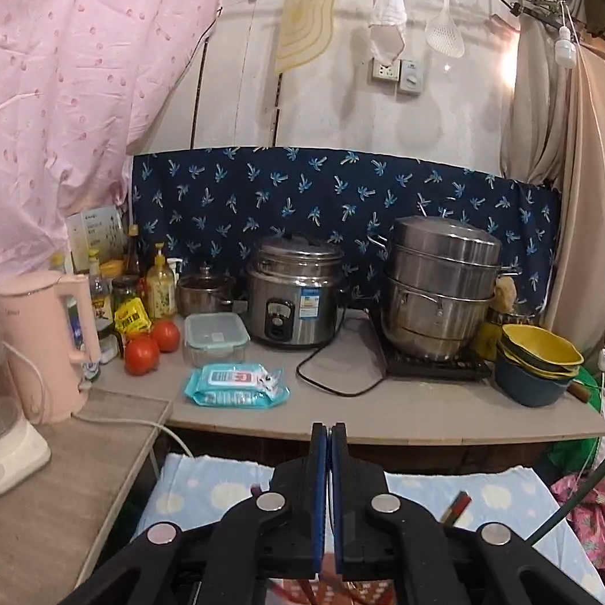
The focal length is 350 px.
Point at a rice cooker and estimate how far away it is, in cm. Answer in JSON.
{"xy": [294, 272], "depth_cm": 81.5}
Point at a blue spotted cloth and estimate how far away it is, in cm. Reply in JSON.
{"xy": [196, 489], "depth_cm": 47.1}
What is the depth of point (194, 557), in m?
0.063
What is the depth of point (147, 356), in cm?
69.8
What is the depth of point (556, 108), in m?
0.806
